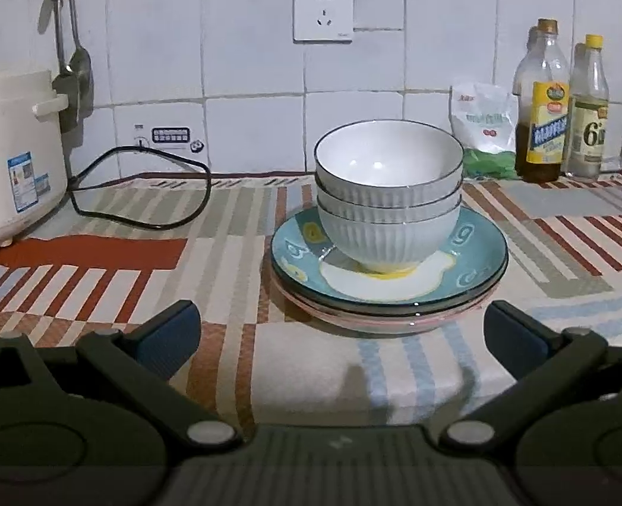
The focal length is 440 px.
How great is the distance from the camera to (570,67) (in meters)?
0.603

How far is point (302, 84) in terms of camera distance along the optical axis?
615mm

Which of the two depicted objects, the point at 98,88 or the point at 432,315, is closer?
the point at 432,315

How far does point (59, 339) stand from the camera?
0.323 meters

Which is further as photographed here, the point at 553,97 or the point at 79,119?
the point at 79,119

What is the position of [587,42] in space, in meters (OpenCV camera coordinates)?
(0.446, -0.328, 0.552)

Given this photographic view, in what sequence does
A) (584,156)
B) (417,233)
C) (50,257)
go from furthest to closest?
(584,156) → (50,257) → (417,233)

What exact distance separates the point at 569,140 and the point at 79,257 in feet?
2.421

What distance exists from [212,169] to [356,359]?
45.1cm

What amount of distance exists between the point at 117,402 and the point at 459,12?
2.214 feet

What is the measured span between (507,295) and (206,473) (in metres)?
0.364

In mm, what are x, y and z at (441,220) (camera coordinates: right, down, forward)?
(96, -23, 317)

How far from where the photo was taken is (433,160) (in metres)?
0.356

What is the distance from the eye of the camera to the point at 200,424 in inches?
2.63

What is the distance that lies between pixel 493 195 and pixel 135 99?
1.803 ft

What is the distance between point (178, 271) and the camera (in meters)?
0.427

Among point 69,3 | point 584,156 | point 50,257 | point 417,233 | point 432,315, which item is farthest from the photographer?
point 584,156

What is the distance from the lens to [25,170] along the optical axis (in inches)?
17.98

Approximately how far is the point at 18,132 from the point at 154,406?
513mm

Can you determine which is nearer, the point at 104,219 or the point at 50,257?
the point at 50,257

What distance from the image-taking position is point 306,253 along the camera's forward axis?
39.6cm

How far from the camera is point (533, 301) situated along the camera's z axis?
0.354 m

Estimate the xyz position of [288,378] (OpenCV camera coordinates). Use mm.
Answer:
(-16, 86, 296)
